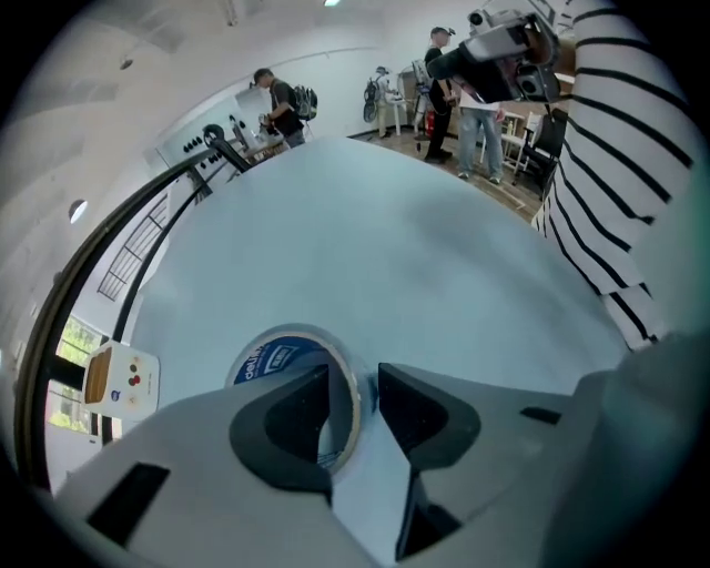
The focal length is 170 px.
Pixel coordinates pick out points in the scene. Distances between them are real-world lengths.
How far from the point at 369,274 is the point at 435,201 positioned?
16.1 cm

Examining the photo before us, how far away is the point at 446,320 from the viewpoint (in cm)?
13.7

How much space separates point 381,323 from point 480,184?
90.18 inches

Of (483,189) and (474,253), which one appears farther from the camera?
(483,189)

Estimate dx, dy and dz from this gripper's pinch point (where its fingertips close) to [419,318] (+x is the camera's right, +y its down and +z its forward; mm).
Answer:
(51, -21, 33)

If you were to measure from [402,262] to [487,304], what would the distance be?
0.096 meters

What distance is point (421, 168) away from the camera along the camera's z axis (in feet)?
0.951

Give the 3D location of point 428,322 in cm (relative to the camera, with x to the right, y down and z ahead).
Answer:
(6.6, 3.4, 13.9)

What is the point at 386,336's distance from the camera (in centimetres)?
14.1

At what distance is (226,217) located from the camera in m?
0.390

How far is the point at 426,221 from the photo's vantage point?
0.670 feet

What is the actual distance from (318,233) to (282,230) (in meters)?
0.081

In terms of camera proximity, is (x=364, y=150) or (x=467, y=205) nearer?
(x=467, y=205)

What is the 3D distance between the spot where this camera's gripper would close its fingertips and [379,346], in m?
0.031

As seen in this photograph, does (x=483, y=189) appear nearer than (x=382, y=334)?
No

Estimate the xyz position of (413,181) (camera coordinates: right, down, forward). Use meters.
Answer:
(0.107, -0.184, 0.267)

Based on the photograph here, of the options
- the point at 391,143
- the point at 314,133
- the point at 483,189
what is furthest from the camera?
the point at 314,133

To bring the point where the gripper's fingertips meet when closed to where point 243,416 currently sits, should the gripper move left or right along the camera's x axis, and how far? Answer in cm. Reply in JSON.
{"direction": "left", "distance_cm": 3.7}

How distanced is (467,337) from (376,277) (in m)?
0.104

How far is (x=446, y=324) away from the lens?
0.135 metres

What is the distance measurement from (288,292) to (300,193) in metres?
0.261

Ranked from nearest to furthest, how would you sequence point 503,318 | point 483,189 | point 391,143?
1. point 503,318
2. point 483,189
3. point 391,143

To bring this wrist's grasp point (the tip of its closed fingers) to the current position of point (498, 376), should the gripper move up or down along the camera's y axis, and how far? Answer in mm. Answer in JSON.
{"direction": "down", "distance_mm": 21}

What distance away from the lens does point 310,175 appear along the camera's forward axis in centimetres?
38.7

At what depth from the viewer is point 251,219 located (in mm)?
334

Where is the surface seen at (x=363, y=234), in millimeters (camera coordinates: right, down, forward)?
(12, -64, 216)

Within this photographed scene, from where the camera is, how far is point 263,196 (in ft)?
1.286
